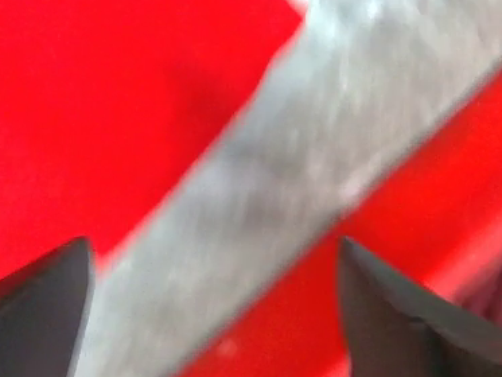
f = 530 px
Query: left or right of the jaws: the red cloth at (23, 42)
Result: left
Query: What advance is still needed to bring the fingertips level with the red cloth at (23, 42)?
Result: 6.7 cm
